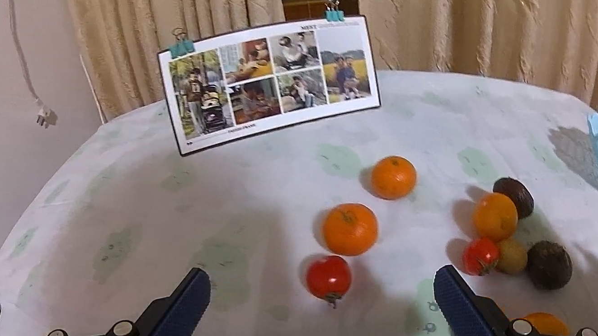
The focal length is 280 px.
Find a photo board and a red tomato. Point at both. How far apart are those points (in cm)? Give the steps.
Photo board: at (270, 86), depth ≈ 34.4 cm
Red tomato: at (329, 278), depth ≈ 15.9 cm
Offset across the image ≈ 20.2 cm
Depth offset = 34.4 − 15.9 = 18.5 cm
Distance = √(offset across the image² + depth offset²) = √(20.2² + 18.5²) = 27.4 cm
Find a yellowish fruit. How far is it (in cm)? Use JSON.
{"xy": [513, 255], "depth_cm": 15.7}
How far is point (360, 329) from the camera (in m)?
0.151
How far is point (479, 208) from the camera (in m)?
0.189
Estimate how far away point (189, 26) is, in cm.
54.4
